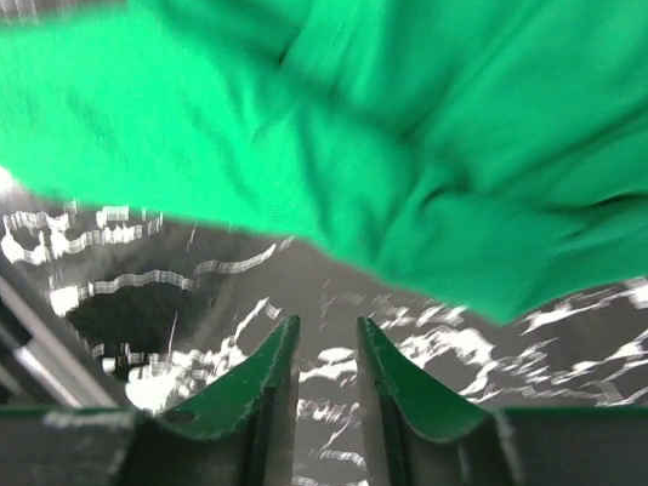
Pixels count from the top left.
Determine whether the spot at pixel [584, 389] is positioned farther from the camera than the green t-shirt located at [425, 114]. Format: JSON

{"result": true}

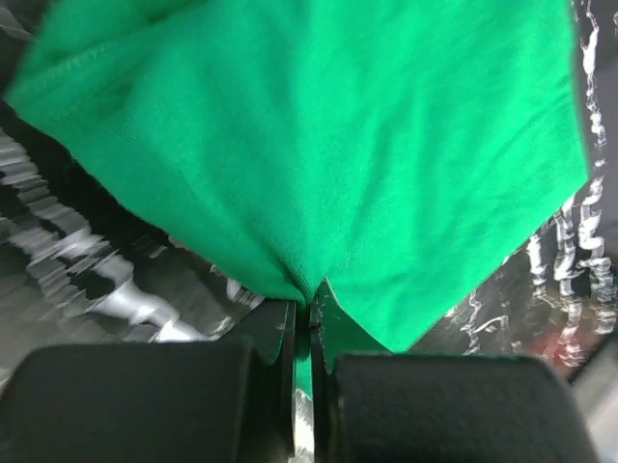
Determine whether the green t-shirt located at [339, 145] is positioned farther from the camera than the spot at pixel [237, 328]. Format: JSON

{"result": true}

